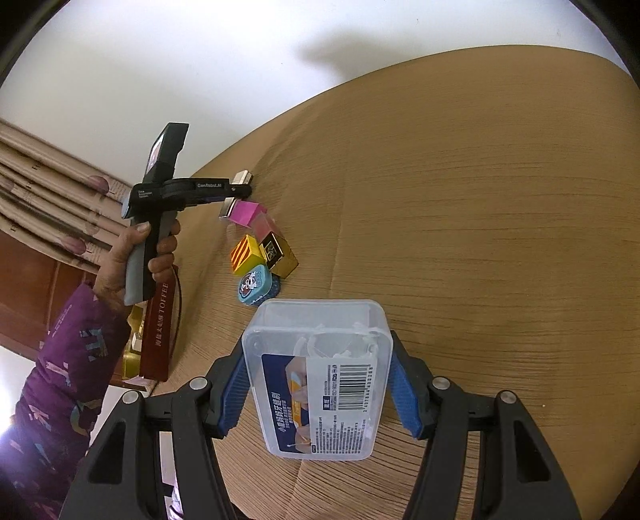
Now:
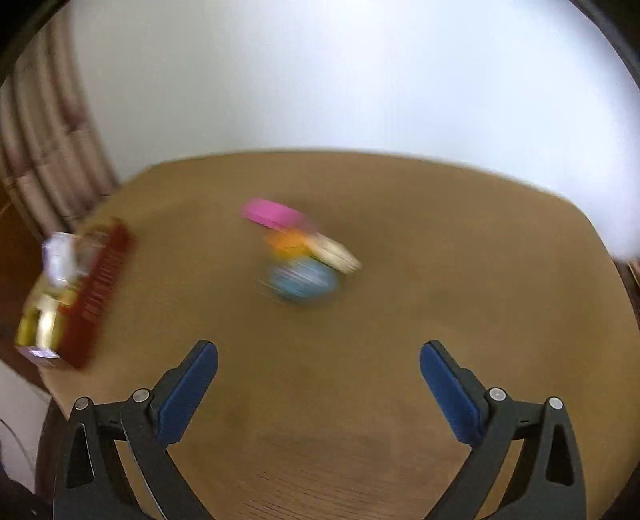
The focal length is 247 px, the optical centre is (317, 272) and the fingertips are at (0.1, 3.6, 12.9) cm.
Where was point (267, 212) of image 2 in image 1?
[241, 215]
